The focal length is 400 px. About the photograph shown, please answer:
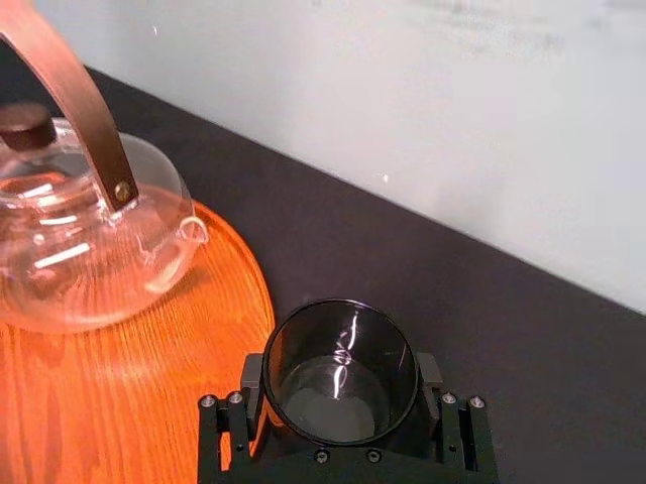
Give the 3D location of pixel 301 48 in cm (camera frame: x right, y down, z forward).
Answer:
(-2.1, -17.0, 33.6)

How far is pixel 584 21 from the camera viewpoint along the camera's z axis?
21.9cm

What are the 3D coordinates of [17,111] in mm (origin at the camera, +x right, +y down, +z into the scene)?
(-165, -74, 212)

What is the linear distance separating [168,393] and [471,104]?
27.6 centimetres

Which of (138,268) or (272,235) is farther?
(272,235)

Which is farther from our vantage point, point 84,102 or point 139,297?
point 139,297

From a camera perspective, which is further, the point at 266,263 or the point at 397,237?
the point at 397,237

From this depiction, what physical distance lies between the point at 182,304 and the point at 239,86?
243 mm

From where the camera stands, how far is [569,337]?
0.273m

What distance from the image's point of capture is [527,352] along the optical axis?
10.37 inches

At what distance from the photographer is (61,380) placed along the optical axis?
234 mm

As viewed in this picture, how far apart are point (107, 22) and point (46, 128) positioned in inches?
13.72

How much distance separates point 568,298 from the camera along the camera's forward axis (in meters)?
0.296

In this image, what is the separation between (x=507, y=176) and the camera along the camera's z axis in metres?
0.296

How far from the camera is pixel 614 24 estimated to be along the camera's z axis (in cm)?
21.3

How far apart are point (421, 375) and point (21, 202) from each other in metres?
0.220

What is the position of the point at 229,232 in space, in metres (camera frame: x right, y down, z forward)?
(-0.073, -0.012, 0.304)

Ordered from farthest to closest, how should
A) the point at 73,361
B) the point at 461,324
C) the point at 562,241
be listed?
1. the point at 562,241
2. the point at 461,324
3. the point at 73,361

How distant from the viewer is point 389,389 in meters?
0.190

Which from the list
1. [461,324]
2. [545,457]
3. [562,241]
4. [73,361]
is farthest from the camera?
[562,241]

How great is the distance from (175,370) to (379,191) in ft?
0.773

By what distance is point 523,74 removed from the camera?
25.1cm

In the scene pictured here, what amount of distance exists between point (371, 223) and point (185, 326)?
0.173 metres
